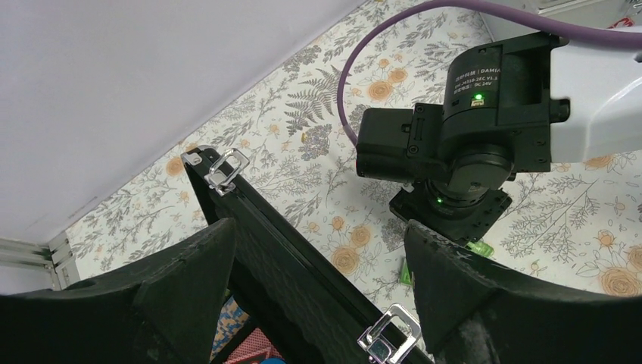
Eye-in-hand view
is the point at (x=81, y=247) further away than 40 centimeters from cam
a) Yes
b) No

a) Yes

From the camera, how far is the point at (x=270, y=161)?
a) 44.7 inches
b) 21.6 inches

b) 21.6 inches

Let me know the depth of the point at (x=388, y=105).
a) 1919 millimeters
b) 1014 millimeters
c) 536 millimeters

c) 536 millimeters

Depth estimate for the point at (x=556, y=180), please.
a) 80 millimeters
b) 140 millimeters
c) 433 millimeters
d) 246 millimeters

c) 433 millimeters

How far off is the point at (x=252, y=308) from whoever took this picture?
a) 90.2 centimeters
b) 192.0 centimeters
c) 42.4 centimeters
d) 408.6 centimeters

c) 42.4 centimeters

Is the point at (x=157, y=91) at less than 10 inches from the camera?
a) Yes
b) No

b) No

